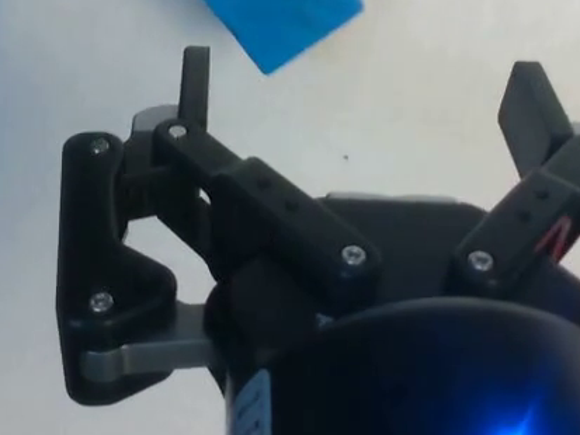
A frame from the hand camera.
The point at column 121, row 115 is how far from the camera? Around 41.4 centimeters
From this vantage point, how far off is the point at column 52, row 404? Around 52.7 centimeters
What's the distance to the point at column 282, row 27 from the camera position? Around 33.5 centimeters
Looking at this photo, what's the depth of the point at column 575, row 61? Around 41.3 centimeters
How far back from the lens is the point at column 139, row 84? Around 40.4 centimeters
Roughly how far is the point at column 59, row 9 from the point at column 139, row 84 in the actual scene? Around 5.1 centimeters
How far is the point at column 575, row 61 away from the point at column 353, row 149? Around 11.1 centimeters
